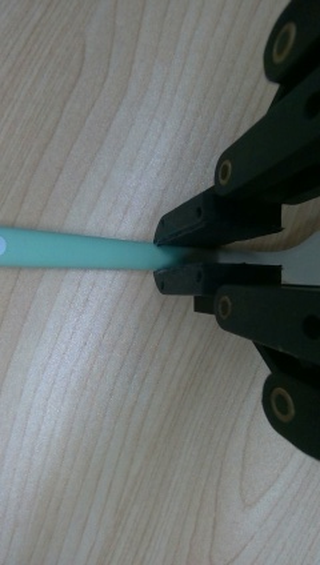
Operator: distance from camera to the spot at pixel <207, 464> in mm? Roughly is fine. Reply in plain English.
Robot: Seen from the camera, the spot at pixel <207, 464> lies at a depth of 112 mm.
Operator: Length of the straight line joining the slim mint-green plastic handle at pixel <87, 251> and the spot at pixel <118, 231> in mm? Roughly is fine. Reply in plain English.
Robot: A string stretched from the slim mint-green plastic handle at pixel <87, 251> to the spot at pixel <118, 231> would measure 15 mm.
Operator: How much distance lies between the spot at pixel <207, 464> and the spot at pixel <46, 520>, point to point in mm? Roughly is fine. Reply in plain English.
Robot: Taking depth into account, the spot at pixel <207, 464> and the spot at pixel <46, 520> are 66 mm apart.
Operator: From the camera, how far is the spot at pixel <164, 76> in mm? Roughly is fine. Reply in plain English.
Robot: Along the camera's viewing axis, the spot at pixel <164, 76> is 111 mm out.
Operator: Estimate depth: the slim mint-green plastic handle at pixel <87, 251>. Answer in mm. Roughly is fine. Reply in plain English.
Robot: The distance between the lens and the slim mint-green plastic handle at pixel <87, 251> is 104 mm.
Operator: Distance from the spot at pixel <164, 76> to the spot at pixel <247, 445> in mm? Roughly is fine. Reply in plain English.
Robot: From the spot at pixel <247, 445> to the spot at pixel <164, 76> it is 147 mm.
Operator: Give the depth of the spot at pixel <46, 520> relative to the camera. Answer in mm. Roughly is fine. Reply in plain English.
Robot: In camera coordinates, the spot at pixel <46, 520> has a depth of 111 mm.
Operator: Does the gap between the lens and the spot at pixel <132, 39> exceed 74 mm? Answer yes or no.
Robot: Yes.
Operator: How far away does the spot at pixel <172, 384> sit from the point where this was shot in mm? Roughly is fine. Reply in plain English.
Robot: The spot at pixel <172, 384> lies at roughly 112 mm from the camera.
